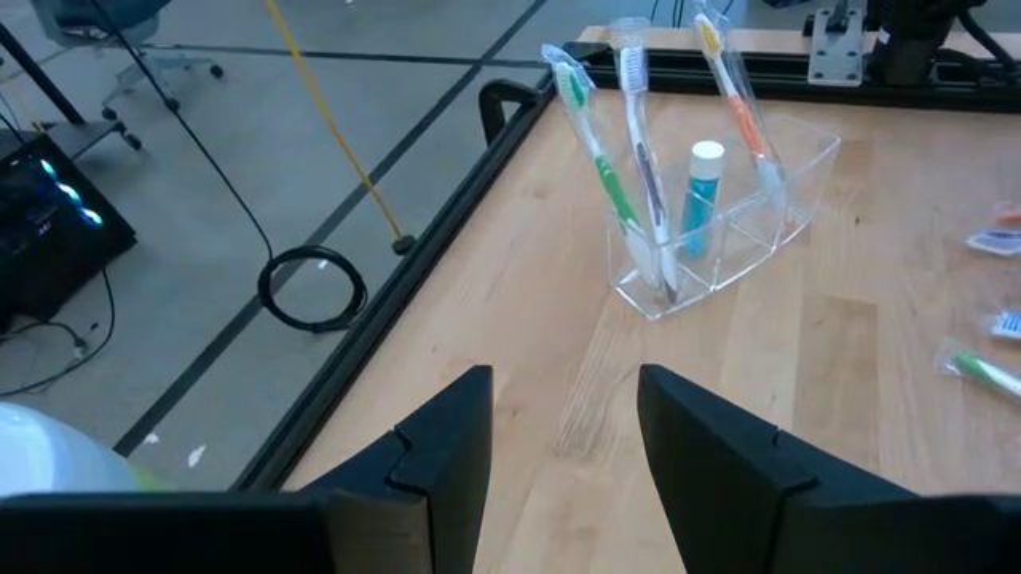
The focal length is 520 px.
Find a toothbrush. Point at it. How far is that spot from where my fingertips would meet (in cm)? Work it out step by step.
Where the fingertips would meet: at (562, 382), depth ≈ 11.0 cm
Toothbrush: at (632, 69), depth ≈ 33.0 cm
Forward = object depth - fingertip depth = 33.0 - 11.0 = 22.0 cm
Right of the fingertips ≈ 6.6 cm
Down from the fingertips ≈ -16.2 cm
Straight-line distance = √(forward² + right² + down²) = √(22.0² + 6.6² + (-16.2)²) = 28.1 cm
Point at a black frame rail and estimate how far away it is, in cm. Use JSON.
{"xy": [678, 70], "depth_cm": 61.2}
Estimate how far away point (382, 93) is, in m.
2.64
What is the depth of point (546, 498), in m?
0.31
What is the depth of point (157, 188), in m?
2.34
